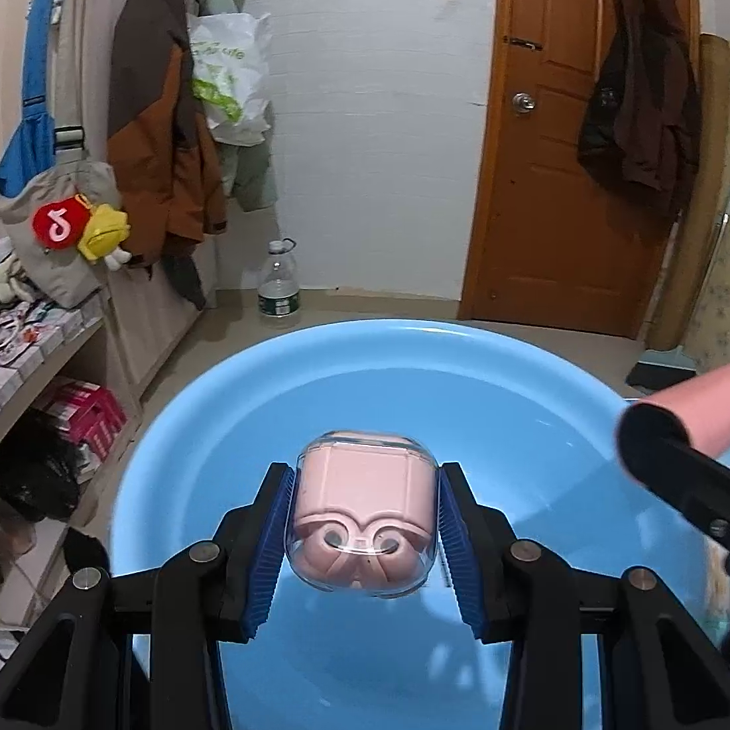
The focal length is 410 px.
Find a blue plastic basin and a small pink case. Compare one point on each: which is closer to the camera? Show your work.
Blue plastic basin: pixel (515, 429), depth ≈ 24.5 cm
Small pink case: pixel (364, 498), depth ≈ 10.0 cm
Comparison: 10.0 < 24.5
Closer to the camera: small pink case
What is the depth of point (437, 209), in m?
1.413
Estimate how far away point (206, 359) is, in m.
1.343
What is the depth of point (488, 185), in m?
1.328
